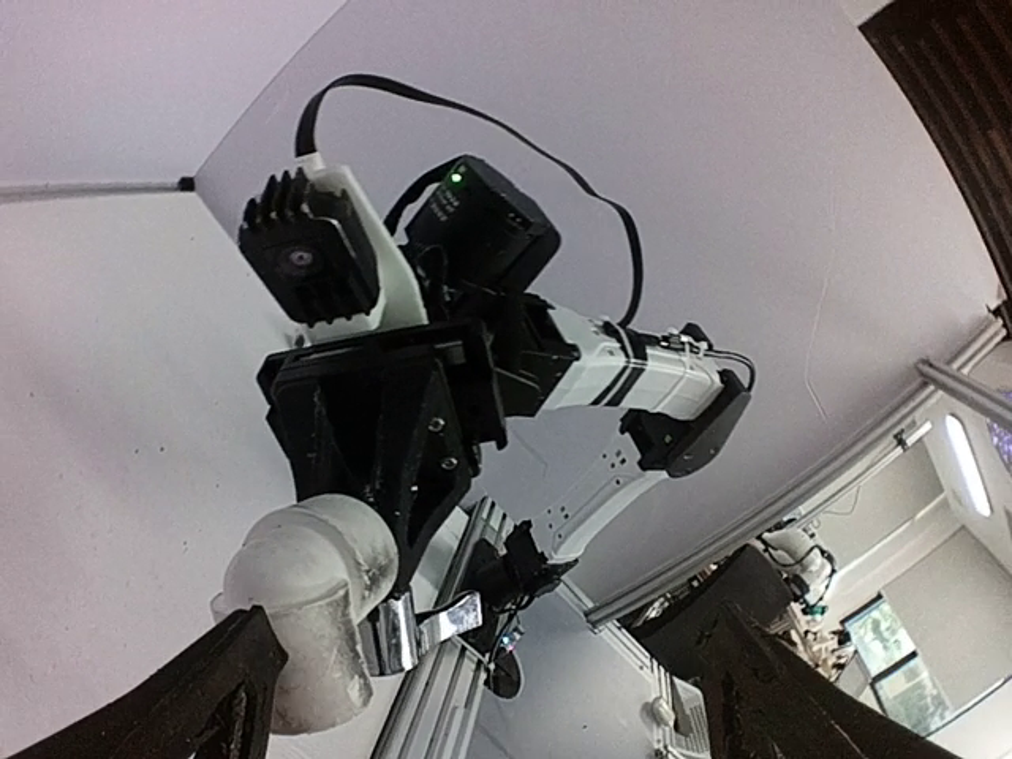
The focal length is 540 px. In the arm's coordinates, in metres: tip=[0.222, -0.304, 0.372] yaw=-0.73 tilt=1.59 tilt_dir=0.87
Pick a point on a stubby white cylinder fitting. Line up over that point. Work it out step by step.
Stubby white cylinder fitting: at (318, 562)
Going straight down, the gripper lands at: (373, 702)
Offset right in the picture ≈ -0.029 m
Offset up in the picture ≈ 0.019 m
Picture right, in the arm's axes = (cos(yaw), sin(yaw)) = (cos(-0.73), sin(-0.73)) = (0.745, -0.667)
Picture up, in the arm's axes = (-sin(yaw), cos(yaw)) = (0.667, 0.745)
Move = offset right × picture right + offset up × picture up = -0.029 × (0.745, -0.667) + 0.019 × (0.667, 0.745) = (-0.009, 0.033) m
Goal = tip + move = (0.222, -0.304) + (-0.009, 0.033) = (0.213, -0.271) m
Distance to move = √((-0.009)² + 0.033²) = 0.034 m
Lined up before moving (within 0.02 m)? 0.034 ≥ 0.02, so no
